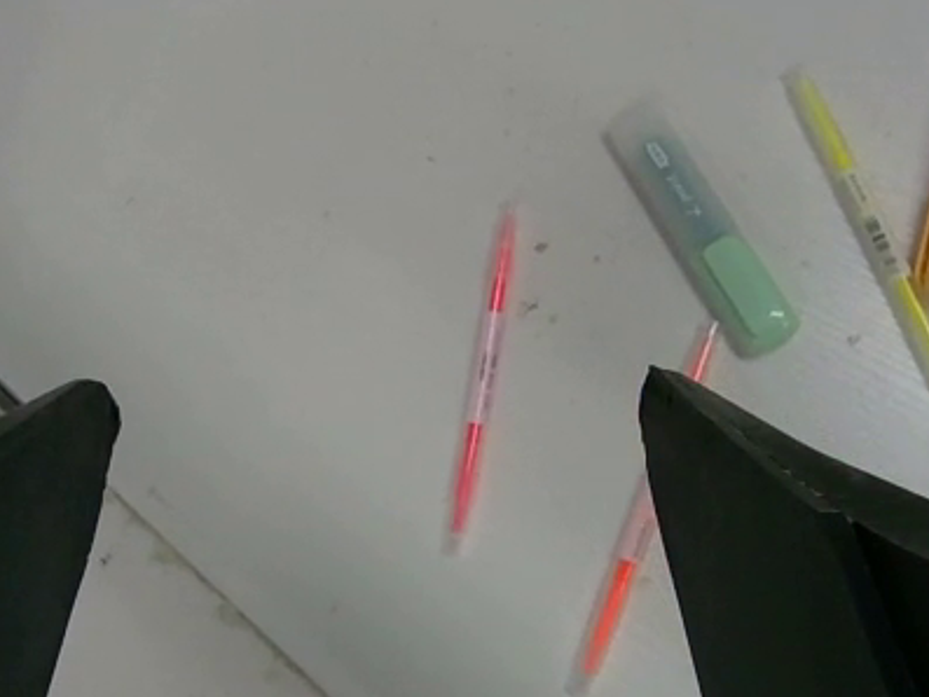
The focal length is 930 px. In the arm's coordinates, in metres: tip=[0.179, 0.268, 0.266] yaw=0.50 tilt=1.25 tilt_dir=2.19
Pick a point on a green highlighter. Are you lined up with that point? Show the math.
Green highlighter: at (738, 288)
Going straight down, the gripper lands at: (595, 528)
Offset right in the image ≈ 0.064 m
Offset up in the image ≈ 0.086 m
Image right, in the arm's axes = (cos(yaw), sin(yaw)) = (cos(0.50), sin(0.50)) = (0.878, 0.479)
Image up, in the arm's axes = (-sin(yaw), cos(yaw)) = (-0.479, 0.878)
Move = offset right · image right + offset up · image up = 0.064 · (0.878, 0.479) + 0.086 · (-0.479, 0.878) = (0.015, 0.106) m
New position = tip + move = (0.179, 0.268) + (0.015, 0.106) = (0.194, 0.374) m
Distance to move = √(0.015² + 0.106²) = 0.107 m
Lined up (within 0.02 m)? 0.107 ≥ 0.02, so no
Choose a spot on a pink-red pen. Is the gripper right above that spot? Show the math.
Pink-red pen: at (492, 323)
Going straight down, the gripper lands at: (595, 528)
Offset right in the image ≈ -0.037 m
Offset up in the image ≈ 0.086 m
Image right, in the arm's axes = (cos(yaw), sin(yaw)) = (cos(0.50), sin(0.50)) = (0.878, 0.479)
Image up, in the arm's axes = (-sin(yaw), cos(yaw)) = (-0.479, 0.878)
Move = offset right · image right + offset up · image up = -0.037 · (0.878, 0.479) + 0.086 · (-0.479, 0.878) = (-0.074, 0.058) m
New position = tip + move = (0.179, 0.268) + (-0.074, 0.058) = (0.105, 0.326) m
Distance to move = √((-0.074)² + 0.058²) = 0.094 m
Lined up (within 0.02 m)? 0.094 ≥ 0.02, so no
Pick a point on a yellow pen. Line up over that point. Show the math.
Yellow pen: at (925, 340)
Going straight down, the gripper lands at: (595, 528)
Offset right in the image ≈ 0.128 m
Offset up in the image ≈ 0.062 m
Image right, in the arm's axes = (cos(yaw), sin(yaw)) = (cos(0.50), sin(0.50)) = (0.878, 0.479)
Image up, in the arm's axes = (-sin(yaw), cos(yaw)) = (-0.479, 0.878)
Move = offset right · image right + offset up · image up = 0.128 · (0.878, 0.479) + 0.062 · (-0.479, 0.878) = (0.083, 0.116) m
New position = tip + move = (0.179, 0.268) + (0.083, 0.116) = (0.262, 0.384) m
Distance to move = √(0.083² + 0.116²) = 0.143 m
Already lined up (within 0.02 m)? 0.143 ≥ 0.02, so no
